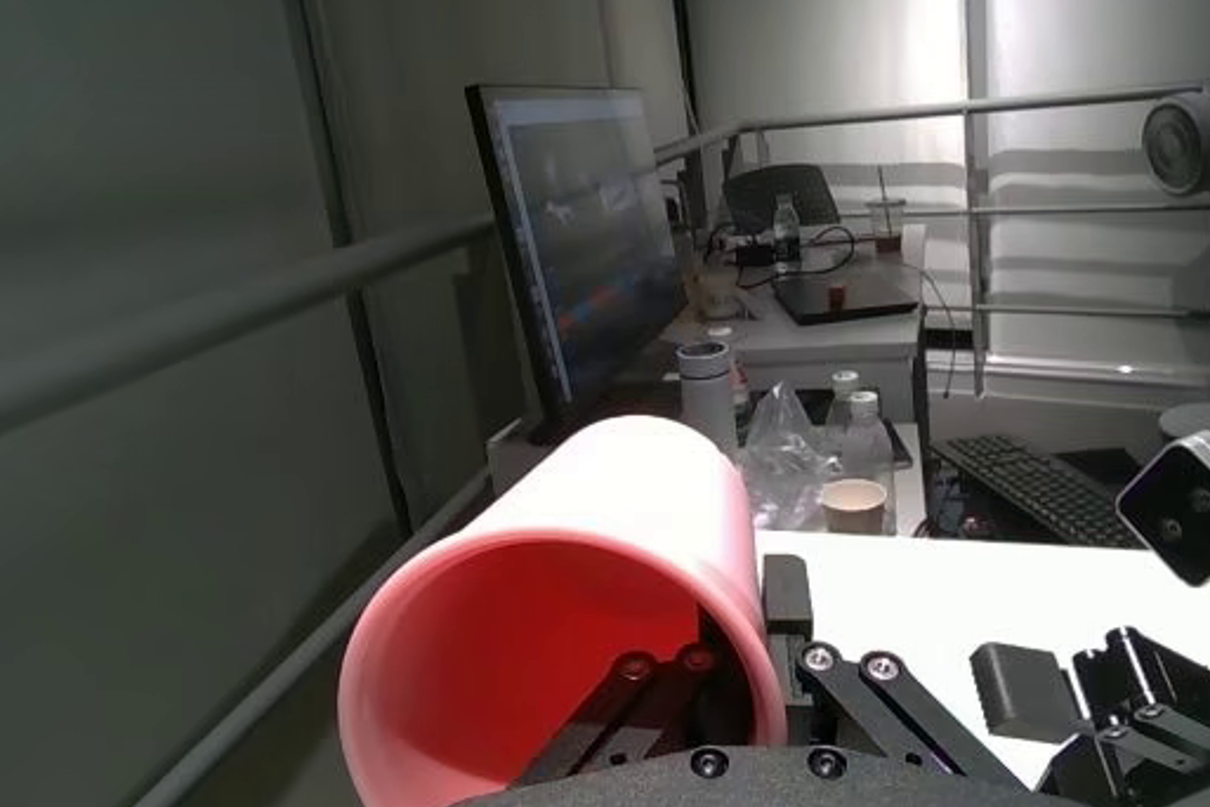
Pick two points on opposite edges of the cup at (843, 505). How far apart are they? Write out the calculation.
True size ≈ 6.2 cm
Edge pixels: (821, 504), (882, 508)
Size in pixels = √((882 − 821)² + (508 − 504)²) = 61 px
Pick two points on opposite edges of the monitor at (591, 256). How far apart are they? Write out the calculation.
True size ≈ 34.6 cm
Edge pixels: (552, 91), (619, 371)
Size in pixels = √((619 − 552)² + (371 − 91)²) = 288 px
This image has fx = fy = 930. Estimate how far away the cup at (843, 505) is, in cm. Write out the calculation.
Distance from the camera = focal length × true size / size in pixels = 930 × 6.2 / 61 = 94.5 cm
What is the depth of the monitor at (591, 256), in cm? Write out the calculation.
Distance from the camera = focal length × true size / size in pixels = 930 × 34.6 / 288 = 111.7 cm
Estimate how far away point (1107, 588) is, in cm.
63.6
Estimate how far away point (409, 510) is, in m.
1.37
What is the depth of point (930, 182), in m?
3.00
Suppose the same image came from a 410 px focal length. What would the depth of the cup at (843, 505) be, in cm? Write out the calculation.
Distance from the camera = focal length × true size / size in pixels = 410 × 6.2 / 61 = 41.7 cm
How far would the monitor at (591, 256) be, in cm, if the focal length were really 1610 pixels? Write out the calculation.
Distance from the camera = focal length × true size / size in pixels = 1610 × 34.6 / 288 = 193.4 cm
